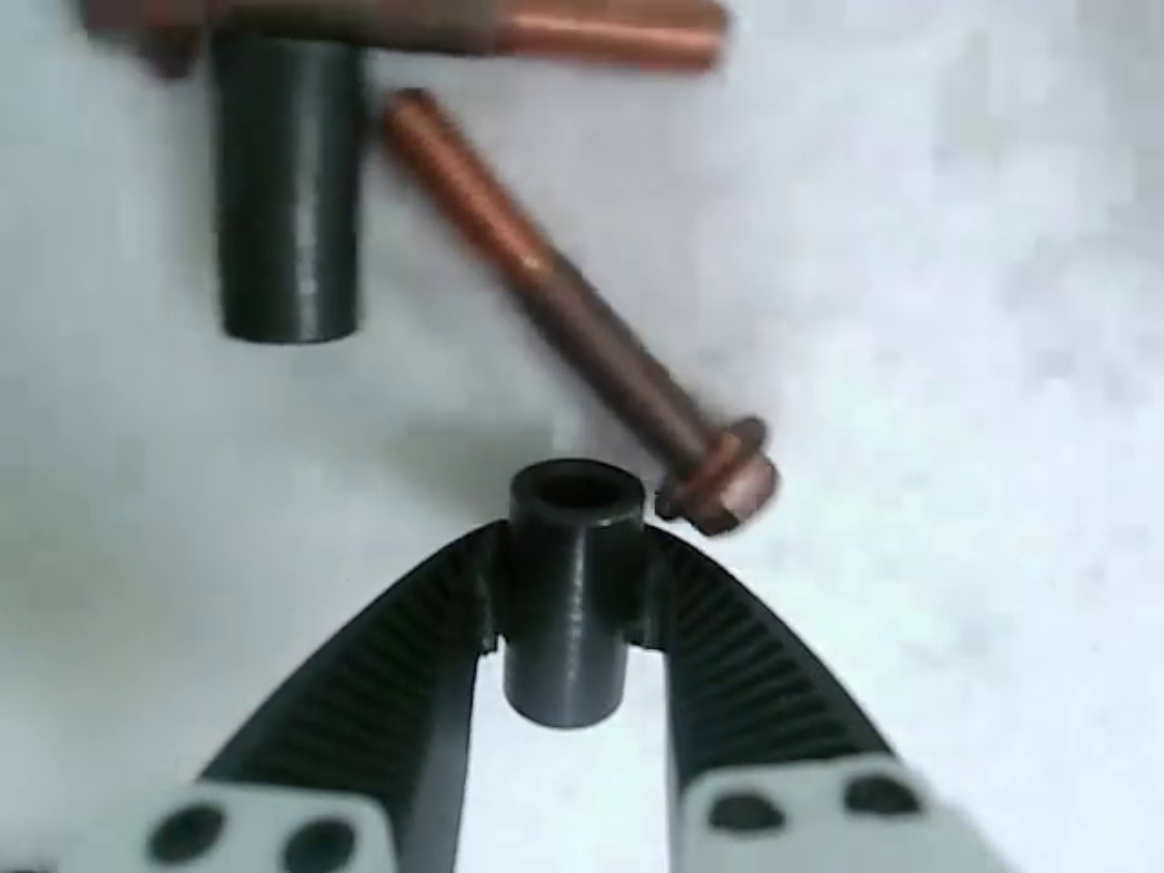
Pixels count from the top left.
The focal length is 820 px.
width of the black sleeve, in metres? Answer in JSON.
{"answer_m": 0.023}
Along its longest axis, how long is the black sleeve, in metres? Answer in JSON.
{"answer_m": 0.040}
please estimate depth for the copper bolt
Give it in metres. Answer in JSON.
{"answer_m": 0.112}
